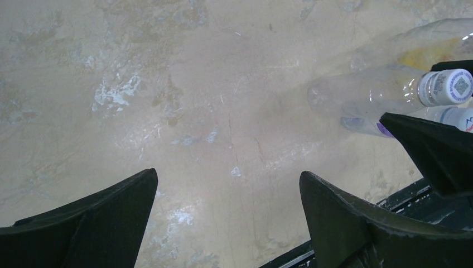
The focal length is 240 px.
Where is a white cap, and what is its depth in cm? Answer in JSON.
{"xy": [445, 86], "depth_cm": 19.8}
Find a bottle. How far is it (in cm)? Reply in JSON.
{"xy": [393, 89], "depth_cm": 24.9}
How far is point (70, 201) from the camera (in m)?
0.340
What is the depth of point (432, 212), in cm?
49.0
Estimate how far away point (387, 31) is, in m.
0.418
